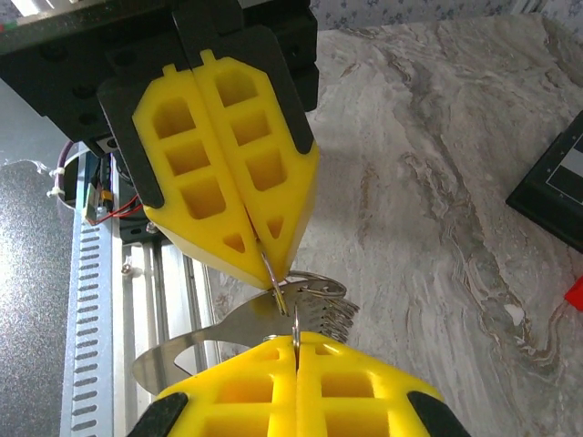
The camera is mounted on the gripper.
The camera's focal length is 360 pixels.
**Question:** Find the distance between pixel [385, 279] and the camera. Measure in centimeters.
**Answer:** Roughly 36.6 cm from the viewpoint.

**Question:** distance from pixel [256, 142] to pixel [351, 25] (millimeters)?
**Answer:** It comes to 689 mm.

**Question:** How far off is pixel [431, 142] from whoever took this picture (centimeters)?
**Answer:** It's roughly 47.9 cm from the lens.

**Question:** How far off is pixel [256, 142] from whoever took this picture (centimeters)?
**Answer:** Approximately 9.8 cm.

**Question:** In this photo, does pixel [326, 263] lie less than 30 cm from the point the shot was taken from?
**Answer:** no

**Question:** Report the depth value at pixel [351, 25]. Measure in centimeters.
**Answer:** It's roughly 67.9 cm from the lens.

